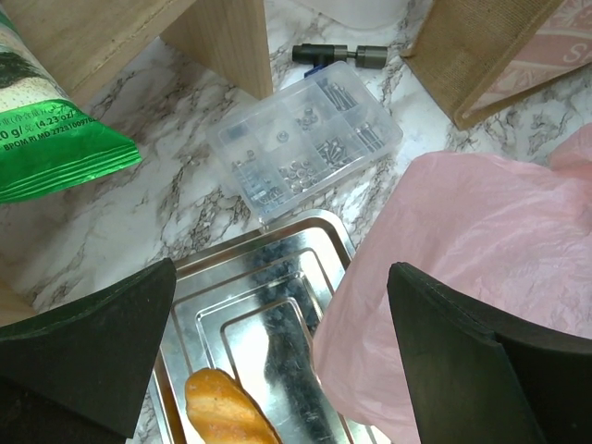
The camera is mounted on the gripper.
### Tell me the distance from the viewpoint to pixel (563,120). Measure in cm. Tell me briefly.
The camera sees pixel (563,120) at a depth of 48.0 cm.

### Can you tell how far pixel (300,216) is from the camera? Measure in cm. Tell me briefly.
The estimated depth of pixel (300,216) from the camera is 43.1 cm.

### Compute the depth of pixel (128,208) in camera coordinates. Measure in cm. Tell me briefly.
The camera sees pixel (128,208) at a depth of 44.4 cm.

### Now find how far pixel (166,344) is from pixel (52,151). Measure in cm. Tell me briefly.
The distance separating pixel (52,151) and pixel (166,344) is roughly 27.8 cm.

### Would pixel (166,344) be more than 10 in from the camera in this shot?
Yes

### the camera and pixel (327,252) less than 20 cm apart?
No

